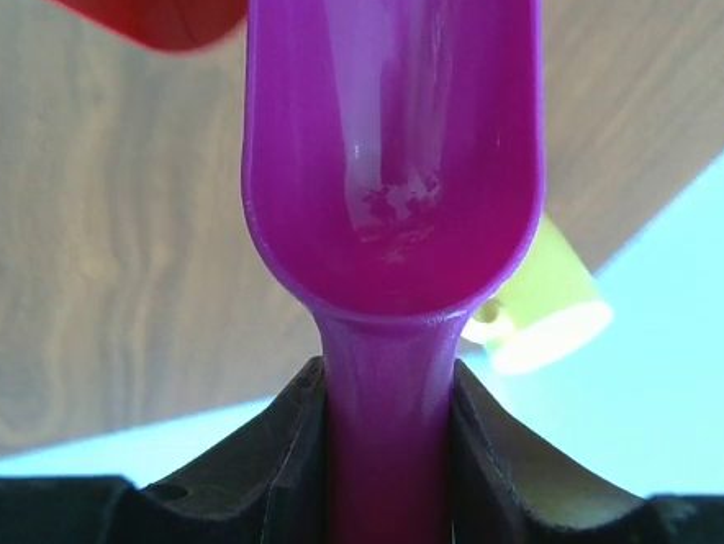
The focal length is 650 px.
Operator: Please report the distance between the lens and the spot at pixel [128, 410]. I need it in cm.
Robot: About 52.1 cm.
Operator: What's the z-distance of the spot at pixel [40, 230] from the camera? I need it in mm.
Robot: About 307 mm.
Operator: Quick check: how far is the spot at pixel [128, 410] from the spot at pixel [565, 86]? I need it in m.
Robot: About 0.405 m.
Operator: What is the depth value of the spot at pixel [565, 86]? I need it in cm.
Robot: About 35.4 cm.
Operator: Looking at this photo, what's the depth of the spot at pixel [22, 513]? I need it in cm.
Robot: About 3.4 cm.
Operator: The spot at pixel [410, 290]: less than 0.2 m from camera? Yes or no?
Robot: Yes.
